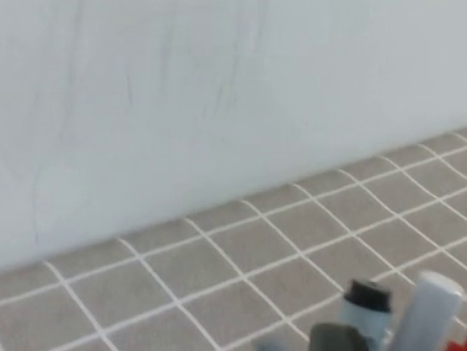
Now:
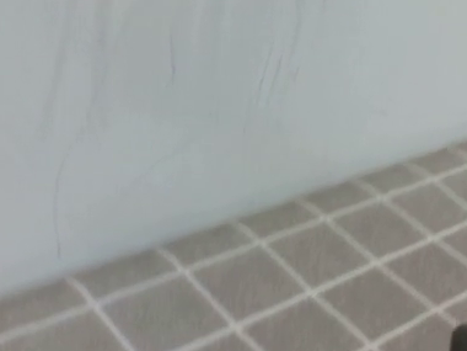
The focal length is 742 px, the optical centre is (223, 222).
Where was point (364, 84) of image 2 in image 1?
[297, 104]
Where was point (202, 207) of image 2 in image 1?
[157, 204]
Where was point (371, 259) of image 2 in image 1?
[297, 250]
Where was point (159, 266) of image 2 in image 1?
[118, 253]
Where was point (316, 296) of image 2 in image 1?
[246, 279]
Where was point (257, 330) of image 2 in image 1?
[195, 306]
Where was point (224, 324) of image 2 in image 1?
[168, 300]
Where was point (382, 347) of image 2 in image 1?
[296, 321]
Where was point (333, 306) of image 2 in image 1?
[260, 287]
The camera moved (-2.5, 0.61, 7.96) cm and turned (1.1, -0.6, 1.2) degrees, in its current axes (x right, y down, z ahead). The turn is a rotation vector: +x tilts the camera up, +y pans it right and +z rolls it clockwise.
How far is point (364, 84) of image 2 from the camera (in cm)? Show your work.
Same point in image 1: (297, 104)
Lens distortion: small
With the camera's turn undone = (297, 104) rotated by (-1.1, 0.6, -1.2) degrees = (302, 117)
Disparity in x = 302 - 364 = -62 px
Pixels from centre = 302 - 223 = 79 px
Depth = (focal length · move right - pixels from centre · move ahead) / disparity = (742 · (-2.5) - 79 · 7.96) / (-62) = (-1855 - 628.84) / (-62) = -2483.84 / (-62) = 40.1 cm
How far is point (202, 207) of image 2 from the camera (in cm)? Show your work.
Same point in image 1: (157, 204)
Lens distortion: small
With the camera's turn undone = (157, 204) rotated by (-1.1, 0.6, -1.2) degrees = (165, 220)
Disparity in x = 165 - 202 = -37 px
Pixels from centre = 165 - 223 = -58 px
Depth = (focal length · move right - pixels from centre · move ahead) / disparity = (742 · (-2.5) - (-58) · 7.96) / (-37) = (-1855 - (-461.68)) / (-37) = -1393.32 / (-37) = 37.7 cm
